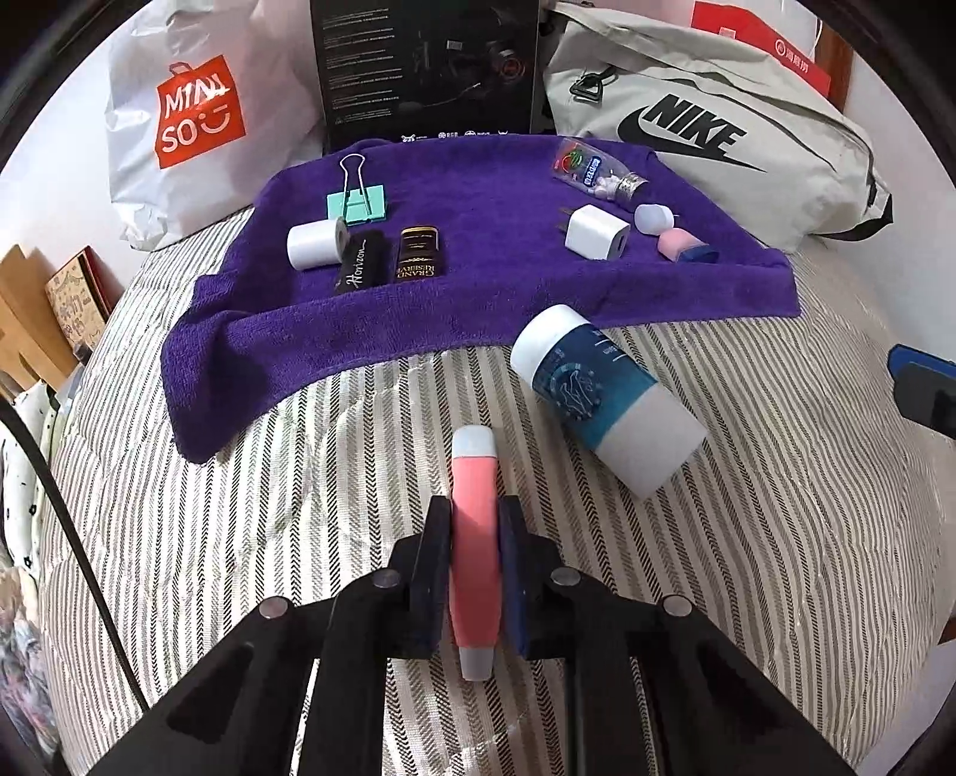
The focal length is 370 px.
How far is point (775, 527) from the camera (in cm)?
11.5
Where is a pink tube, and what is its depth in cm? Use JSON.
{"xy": [476, 572], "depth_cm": 10.4}
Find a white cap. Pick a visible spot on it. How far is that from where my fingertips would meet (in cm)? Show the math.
Where the fingertips would meet: pixel (472, 510), depth ≈ 13.1 cm
White cap: pixel (545, 329), depth ≈ 12.8 cm
Forward = object depth - fingertip depth = 12.8 - 13.1 = -0.3 cm
Right of the fingertips ≈ 2.6 cm
Down from the fingertips ≈ -6.5 cm
Distance = √(forward² + right² + down²) = √((-0.3)² + 2.6² + (-6.5)²) = 7.0 cm
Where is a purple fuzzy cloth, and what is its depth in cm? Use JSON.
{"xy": [263, 329], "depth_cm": 12.8}
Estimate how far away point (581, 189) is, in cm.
24.5
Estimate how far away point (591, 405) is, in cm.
11.7
